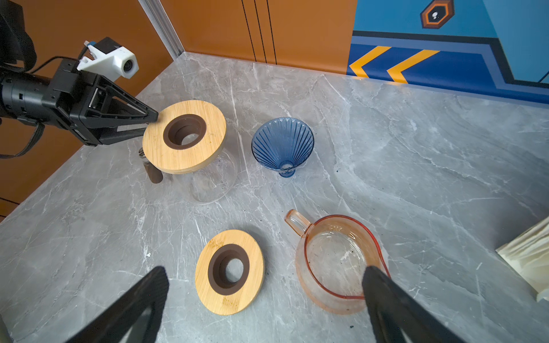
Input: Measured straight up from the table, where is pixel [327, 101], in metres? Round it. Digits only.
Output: 0.00
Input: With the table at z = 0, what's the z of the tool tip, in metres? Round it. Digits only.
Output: 0.20
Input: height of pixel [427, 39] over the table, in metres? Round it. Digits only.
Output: 0.07
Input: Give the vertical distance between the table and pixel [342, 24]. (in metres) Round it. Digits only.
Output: 0.09
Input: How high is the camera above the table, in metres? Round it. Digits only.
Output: 0.31
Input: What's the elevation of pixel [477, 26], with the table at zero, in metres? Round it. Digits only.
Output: 0.09
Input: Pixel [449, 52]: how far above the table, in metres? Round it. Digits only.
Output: 0.05
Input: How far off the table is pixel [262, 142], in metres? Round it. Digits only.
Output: 0.07
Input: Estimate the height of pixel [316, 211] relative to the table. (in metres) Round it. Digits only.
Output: 0.00
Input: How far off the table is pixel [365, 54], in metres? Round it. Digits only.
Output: 0.03
